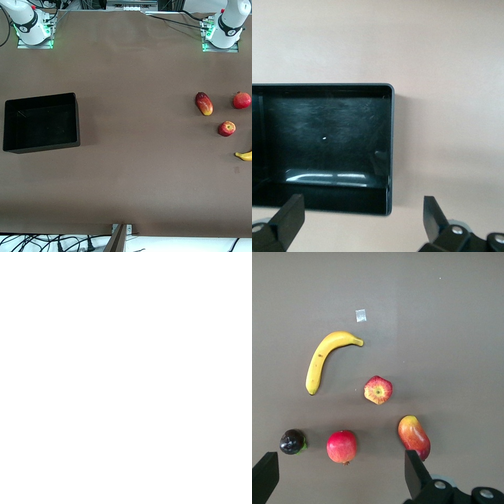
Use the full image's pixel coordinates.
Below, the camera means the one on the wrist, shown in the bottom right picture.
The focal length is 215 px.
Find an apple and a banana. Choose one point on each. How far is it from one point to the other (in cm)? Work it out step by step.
Apple: pixel (378, 389), depth ≈ 50.2 cm
Banana: pixel (324, 358), depth ≈ 52.7 cm
Gap in the image plane ≈ 14.9 cm
Depth gap = 52.7 - 50.2 = 2.5 cm
Distance = sqrt(gap in the image plane^2 + depth gap^2) = sqrt(14.9^2 + 2.5^2) = 15.1 cm
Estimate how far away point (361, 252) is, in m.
0.523
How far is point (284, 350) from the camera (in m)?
0.558
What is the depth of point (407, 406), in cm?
56.4
